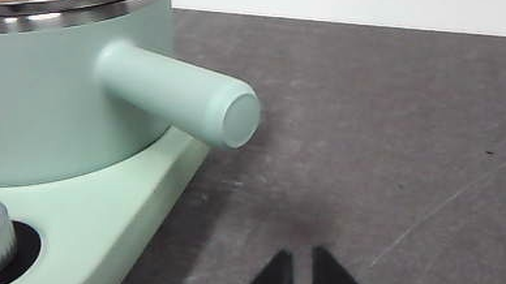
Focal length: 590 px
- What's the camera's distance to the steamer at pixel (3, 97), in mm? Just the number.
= 271
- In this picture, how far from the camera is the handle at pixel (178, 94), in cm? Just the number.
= 25.4
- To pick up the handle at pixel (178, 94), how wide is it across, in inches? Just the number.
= 1.1
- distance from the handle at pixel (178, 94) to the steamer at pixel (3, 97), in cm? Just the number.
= 8.5
